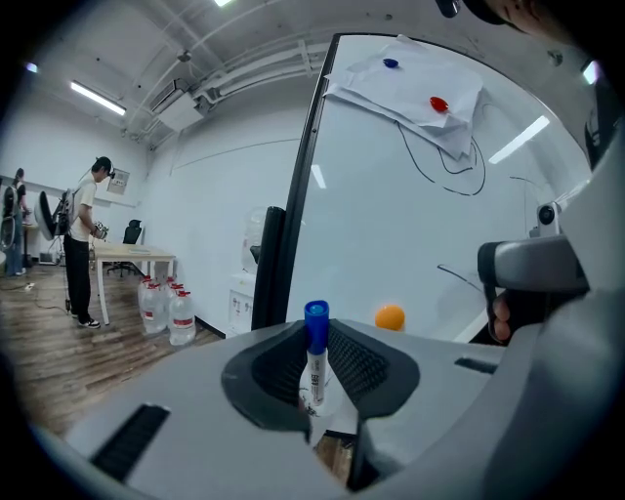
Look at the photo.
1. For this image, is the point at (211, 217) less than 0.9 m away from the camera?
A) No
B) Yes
A
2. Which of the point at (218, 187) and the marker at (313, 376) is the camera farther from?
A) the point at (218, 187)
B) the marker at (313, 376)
A
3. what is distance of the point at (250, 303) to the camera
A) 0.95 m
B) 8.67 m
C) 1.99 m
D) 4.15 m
A
